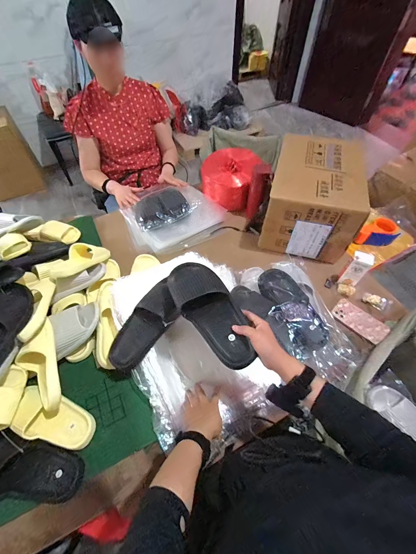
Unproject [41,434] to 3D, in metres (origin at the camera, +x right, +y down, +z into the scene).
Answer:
(-0.384, 0.365, 0.578)

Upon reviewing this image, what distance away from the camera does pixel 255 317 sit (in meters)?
0.52

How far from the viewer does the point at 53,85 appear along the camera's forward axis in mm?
1682

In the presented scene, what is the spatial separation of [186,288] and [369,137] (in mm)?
2501

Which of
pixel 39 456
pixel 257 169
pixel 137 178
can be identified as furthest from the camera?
pixel 137 178

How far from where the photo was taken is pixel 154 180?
1208 millimetres

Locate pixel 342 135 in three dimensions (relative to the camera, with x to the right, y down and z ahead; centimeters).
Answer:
(119.2, -125.5, 221.4)

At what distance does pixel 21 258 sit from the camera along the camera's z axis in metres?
0.74

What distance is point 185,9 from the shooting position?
167.9cm

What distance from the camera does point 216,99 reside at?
6.703 ft

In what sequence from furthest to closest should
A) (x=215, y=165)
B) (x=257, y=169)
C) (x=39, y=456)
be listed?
(x=215, y=165)
(x=257, y=169)
(x=39, y=456)

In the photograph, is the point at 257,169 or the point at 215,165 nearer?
the point at 257,169

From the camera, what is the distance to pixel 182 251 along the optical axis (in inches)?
35.90

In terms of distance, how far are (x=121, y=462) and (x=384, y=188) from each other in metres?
1.74

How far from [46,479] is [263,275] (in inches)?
27.62

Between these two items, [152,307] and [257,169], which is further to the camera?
[257,169]

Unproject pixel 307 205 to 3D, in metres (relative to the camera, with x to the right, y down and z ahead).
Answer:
(0.286, -0.207, 0.723)

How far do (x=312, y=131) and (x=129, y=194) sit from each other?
199.2 cm

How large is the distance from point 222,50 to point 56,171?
1603mm

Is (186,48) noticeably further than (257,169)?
Yes

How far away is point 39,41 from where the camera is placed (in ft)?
5.26

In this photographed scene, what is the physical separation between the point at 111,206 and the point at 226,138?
71.6cm

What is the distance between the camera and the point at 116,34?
81.2 centimetres
